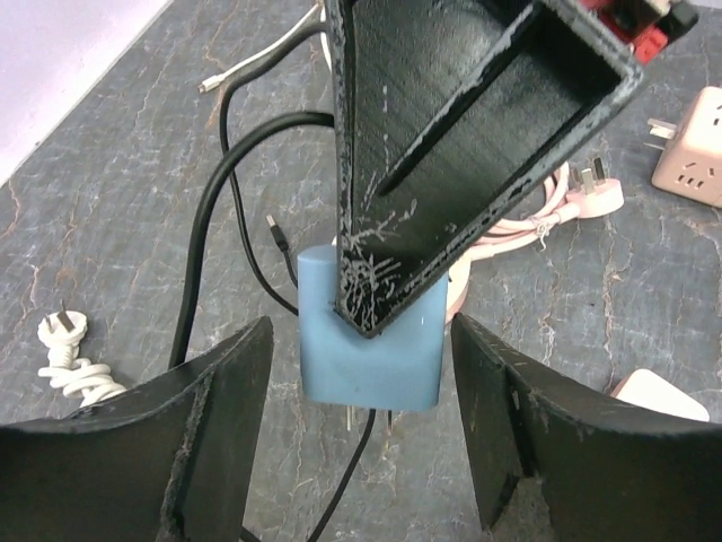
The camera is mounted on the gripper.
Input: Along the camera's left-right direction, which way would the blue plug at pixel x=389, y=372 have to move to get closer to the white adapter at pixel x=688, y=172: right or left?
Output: Right.
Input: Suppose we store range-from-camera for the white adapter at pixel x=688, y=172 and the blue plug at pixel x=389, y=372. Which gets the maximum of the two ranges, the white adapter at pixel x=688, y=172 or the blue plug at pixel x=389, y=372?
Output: The white adapter.
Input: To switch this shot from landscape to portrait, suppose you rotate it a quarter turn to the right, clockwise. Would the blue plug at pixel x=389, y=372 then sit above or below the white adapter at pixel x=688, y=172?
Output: Above.
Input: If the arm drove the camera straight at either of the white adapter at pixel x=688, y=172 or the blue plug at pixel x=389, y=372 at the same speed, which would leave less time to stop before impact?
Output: The blue plug.
